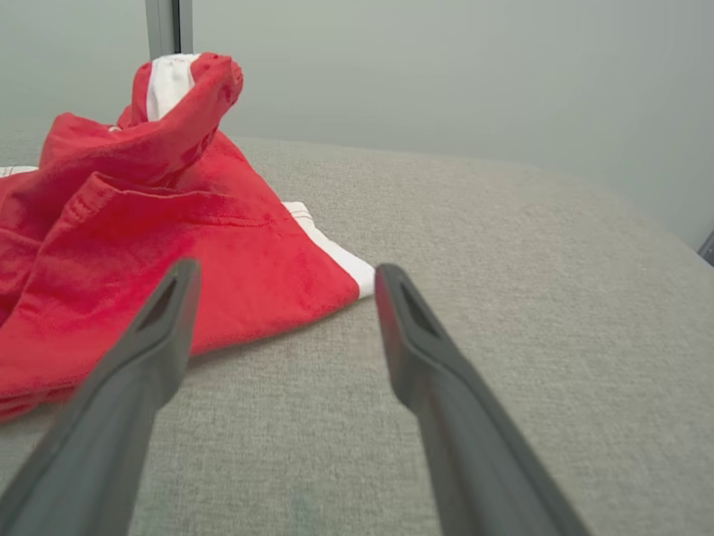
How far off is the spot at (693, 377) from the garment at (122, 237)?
294 mm
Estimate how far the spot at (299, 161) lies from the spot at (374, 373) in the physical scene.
220 mm
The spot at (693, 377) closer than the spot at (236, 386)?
no
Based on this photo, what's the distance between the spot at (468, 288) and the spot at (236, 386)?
148 mm
